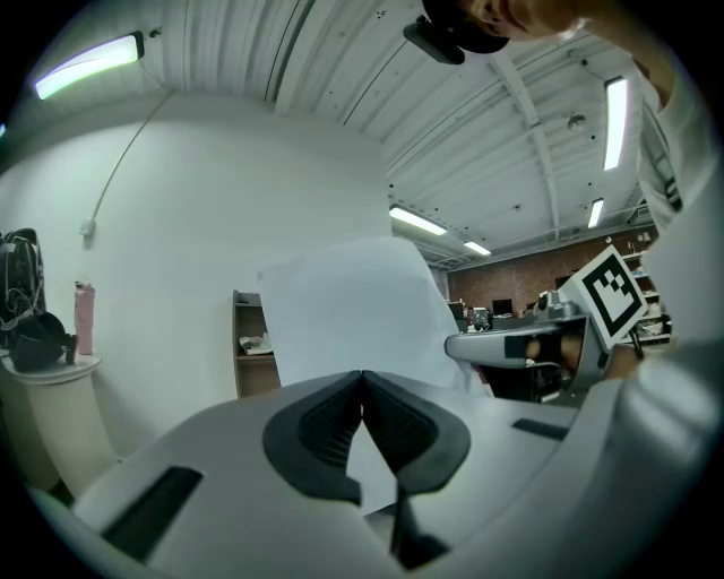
How far away does the spot at 516,343 sit from the point where this was shot? No need to be exact. Reply in plain English. Close to 0.10 meters.
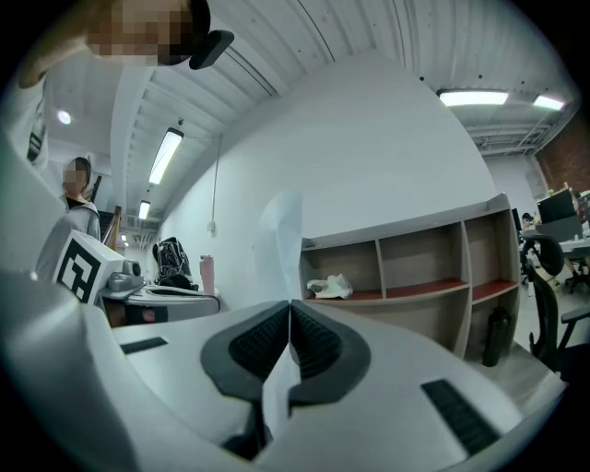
How far away does the spot at 393,217 sit from the point where this was shot? No need to be exact. Reply in plain English. Close to 0.53 meters.
